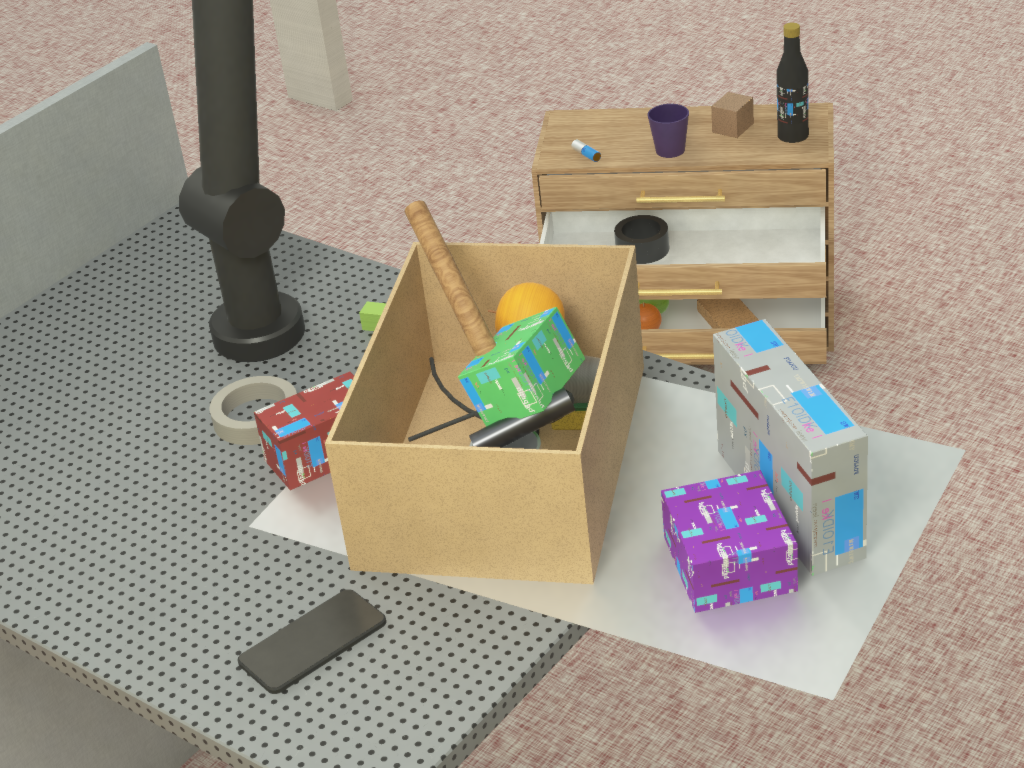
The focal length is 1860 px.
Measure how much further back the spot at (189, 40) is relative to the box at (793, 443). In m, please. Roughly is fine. 3.5
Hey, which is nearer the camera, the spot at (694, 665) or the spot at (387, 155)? spot at (694, 665)
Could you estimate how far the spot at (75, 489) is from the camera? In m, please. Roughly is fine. 2.1
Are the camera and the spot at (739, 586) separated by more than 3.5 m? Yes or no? No
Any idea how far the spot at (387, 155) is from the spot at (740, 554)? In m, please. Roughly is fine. 2.9
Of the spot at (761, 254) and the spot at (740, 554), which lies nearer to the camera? spot at (740, 554)
